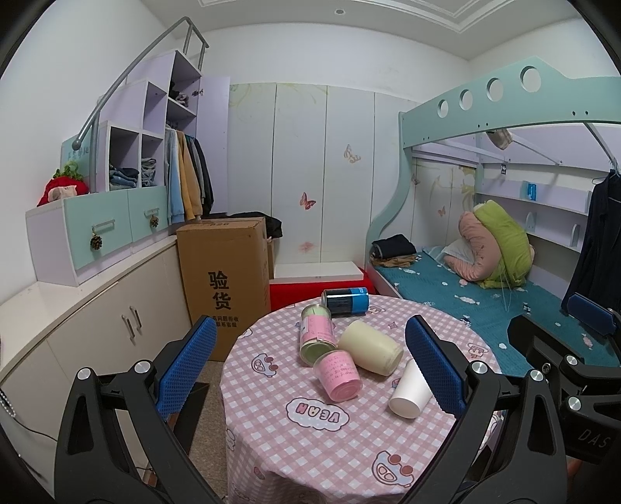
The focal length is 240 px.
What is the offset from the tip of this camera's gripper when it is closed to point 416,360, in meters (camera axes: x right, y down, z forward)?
(0.048, 0.015, -0.039)

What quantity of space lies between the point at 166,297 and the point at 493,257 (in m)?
1.910

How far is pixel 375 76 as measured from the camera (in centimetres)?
156.7

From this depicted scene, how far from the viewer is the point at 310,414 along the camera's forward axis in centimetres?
29.8

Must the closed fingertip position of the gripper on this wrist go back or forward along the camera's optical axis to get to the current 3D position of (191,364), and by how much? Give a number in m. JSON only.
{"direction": "back", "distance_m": 0.049}

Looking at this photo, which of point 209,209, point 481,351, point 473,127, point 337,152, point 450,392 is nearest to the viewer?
point 450,392

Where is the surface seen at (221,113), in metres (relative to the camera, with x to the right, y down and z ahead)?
(-0.665, -1.012, 1.479)

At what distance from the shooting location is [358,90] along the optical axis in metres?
1.589

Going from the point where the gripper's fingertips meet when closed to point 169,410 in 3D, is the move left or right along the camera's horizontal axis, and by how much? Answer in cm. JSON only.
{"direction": "left", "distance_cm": 4.9}

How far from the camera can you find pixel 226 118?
4.921 feet

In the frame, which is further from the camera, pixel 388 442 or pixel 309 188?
pixel 309 188

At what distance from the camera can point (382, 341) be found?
0.374m

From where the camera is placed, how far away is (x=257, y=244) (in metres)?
1.130

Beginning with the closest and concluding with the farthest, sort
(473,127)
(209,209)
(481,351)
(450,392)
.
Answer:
(450,392)
(481,351)
(473,127)
(209,209)

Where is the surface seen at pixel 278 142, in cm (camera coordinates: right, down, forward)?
(-24.3, -80.1, 165.4)

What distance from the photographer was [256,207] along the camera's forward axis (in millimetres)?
1767

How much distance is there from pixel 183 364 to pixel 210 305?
124.2 centimetres

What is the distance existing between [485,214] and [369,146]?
1037mm

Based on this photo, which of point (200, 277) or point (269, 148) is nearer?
point (200, 277)

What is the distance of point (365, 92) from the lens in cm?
159.7

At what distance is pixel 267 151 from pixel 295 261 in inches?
34.92

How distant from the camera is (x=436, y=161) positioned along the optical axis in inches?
70.01

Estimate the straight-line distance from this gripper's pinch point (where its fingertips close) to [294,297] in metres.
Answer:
1.471

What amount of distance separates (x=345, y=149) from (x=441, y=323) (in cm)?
154.0

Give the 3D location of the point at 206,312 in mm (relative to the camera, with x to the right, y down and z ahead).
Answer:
(-575, 345, 1193)

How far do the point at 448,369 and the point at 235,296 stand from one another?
1.214m

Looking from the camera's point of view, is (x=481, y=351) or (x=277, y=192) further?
(x=277, y=192)
